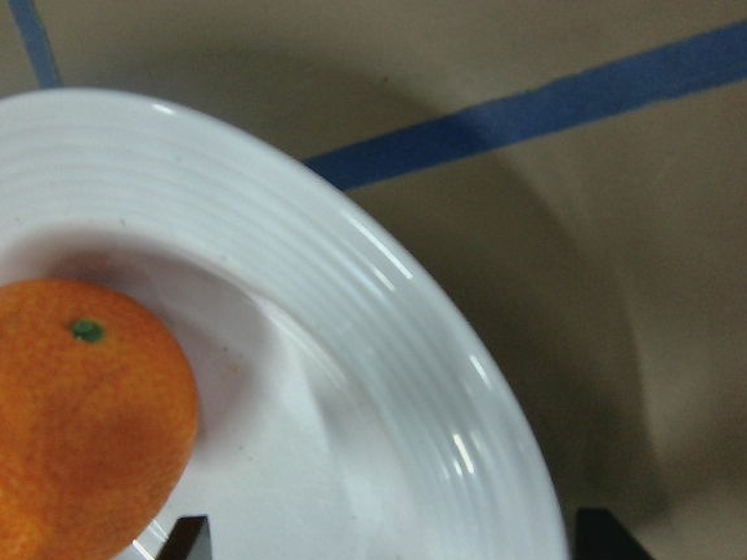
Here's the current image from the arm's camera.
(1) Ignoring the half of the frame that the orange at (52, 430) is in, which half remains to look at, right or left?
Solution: right
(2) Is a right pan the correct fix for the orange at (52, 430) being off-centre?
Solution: no
